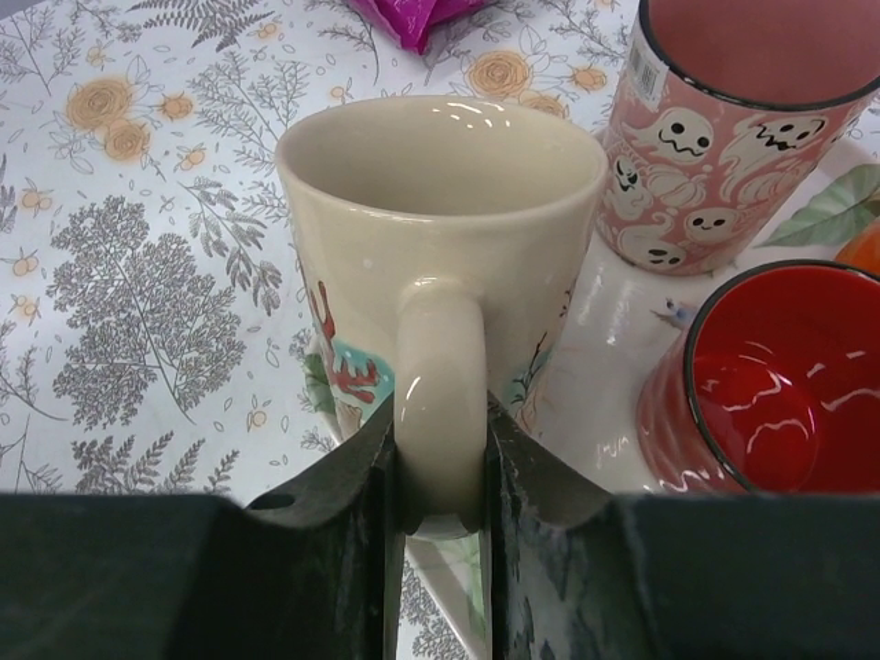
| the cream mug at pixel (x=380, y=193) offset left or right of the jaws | left: 2.1cm |
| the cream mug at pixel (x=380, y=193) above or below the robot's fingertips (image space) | above |
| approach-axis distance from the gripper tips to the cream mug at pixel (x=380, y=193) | 7.9cm |
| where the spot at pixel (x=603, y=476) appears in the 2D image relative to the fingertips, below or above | below |
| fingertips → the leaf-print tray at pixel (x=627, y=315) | 15.8cm |
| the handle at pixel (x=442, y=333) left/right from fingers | right: 0.1cm |
